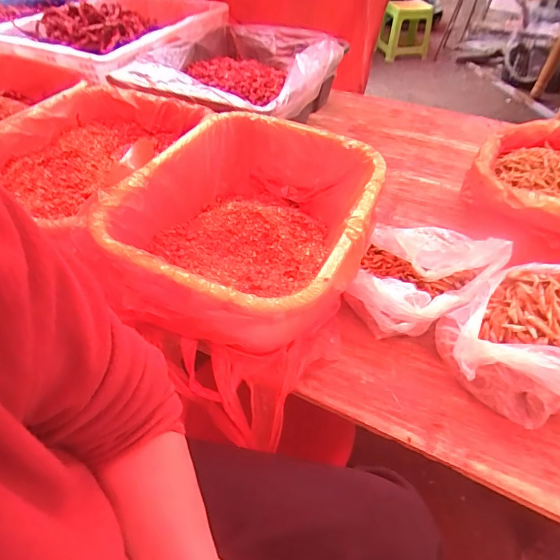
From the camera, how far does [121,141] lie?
80.2 centimetres

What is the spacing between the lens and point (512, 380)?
49.1 centimetres

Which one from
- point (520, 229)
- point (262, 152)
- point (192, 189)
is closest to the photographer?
point (520, 229)

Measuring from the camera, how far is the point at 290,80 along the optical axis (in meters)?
0.85

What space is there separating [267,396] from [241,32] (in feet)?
3.42

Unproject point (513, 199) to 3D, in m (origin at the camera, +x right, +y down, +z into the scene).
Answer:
(0.345, -0.120, 0.634)

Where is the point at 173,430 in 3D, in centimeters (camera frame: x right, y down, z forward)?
(-9.5, 13.3, 38.7)

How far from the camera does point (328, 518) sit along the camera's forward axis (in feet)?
1.25

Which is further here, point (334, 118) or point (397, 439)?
point (334, 118)

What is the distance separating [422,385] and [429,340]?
77mm

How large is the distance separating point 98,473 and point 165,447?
2.17 inches

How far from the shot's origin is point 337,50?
1.05 meters

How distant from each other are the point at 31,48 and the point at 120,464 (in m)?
0.96

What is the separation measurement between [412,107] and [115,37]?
75.4 cm

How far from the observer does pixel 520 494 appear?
448 millimetres

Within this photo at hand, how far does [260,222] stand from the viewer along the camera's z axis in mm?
654

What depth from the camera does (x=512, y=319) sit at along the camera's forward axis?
530 mm

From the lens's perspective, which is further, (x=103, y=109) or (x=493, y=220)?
(x=103, y=109)

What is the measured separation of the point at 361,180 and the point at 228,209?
210 millimetres

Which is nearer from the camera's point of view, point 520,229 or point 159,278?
point 159,278

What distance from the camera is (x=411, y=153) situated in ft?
3.07

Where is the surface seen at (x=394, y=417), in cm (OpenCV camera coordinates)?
(13.1, 15.8, 49.9)

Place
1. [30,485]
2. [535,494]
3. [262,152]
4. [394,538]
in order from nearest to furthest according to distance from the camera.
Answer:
[30,485]
[394,538]
[535,494]
[262,152]
